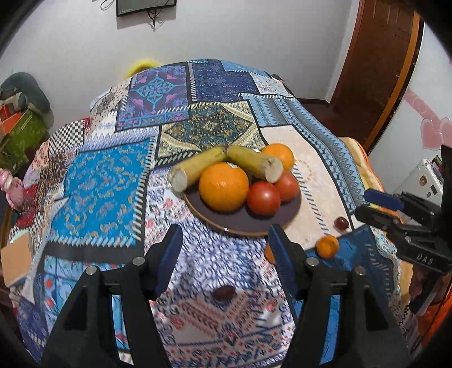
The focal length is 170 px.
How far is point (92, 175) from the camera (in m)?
0.305
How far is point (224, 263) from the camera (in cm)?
19.4
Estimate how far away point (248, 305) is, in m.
0.158
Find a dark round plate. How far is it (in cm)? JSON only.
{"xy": [240, 222], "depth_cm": 22.8}
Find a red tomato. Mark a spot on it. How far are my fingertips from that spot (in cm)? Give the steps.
Where the fingertips would meet: at (226, 228), depth ≈ 13.1 cm
Red tomato: at (262, 198), depth ≈ 22.0 cm
Forward = object depth - fingertip depth = 22.0 - 13.1 = 8.9 cm
Right of the fingertips ≈ 4.7 cm
Down from the fingertips ≈ -1.4 cm
Straight-line distance = √(forward² + right² + down²) = √(8.9² + 4.7² + (-1.4)²) = 10.2 cm
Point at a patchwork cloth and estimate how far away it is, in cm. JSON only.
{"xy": [106, 202], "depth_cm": 23.0}
